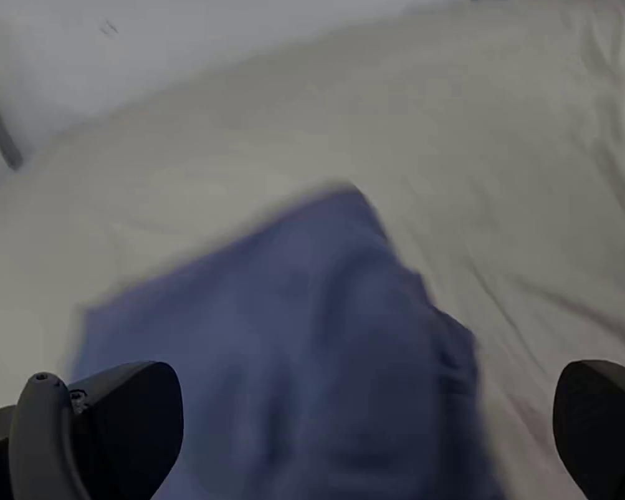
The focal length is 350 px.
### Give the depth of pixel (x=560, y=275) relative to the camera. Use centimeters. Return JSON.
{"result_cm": 20.1}

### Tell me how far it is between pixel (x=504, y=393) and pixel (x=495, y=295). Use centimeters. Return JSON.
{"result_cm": 6.8}

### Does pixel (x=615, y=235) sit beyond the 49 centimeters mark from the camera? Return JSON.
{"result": false}

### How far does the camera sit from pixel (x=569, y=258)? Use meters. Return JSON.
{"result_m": 0.206}

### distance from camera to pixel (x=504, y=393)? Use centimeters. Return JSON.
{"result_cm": 17.2}

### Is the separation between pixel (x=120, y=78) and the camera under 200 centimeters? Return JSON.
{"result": true}

